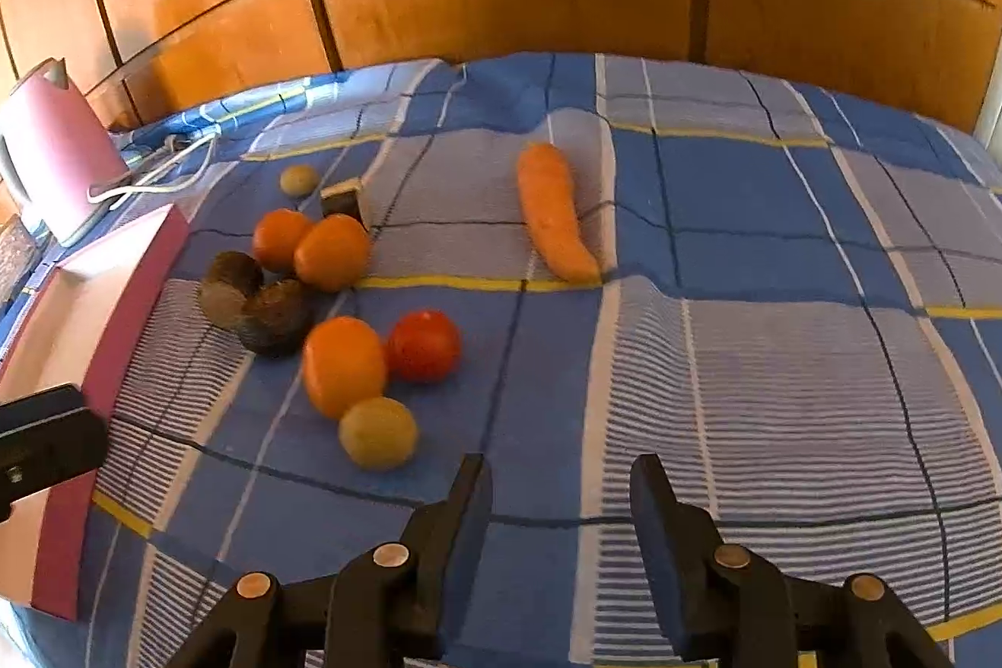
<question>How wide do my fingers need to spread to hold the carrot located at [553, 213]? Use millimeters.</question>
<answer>Around 28 mm, I'd say.</answer>
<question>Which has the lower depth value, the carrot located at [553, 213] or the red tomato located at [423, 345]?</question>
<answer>I'd say the red tomato.</answer>
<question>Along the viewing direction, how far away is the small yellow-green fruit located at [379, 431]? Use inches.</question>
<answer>Looks like 5.8 in.</answer>
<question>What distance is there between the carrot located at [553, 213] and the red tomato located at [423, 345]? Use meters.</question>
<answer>My estimate is 0.094 m.</answer>
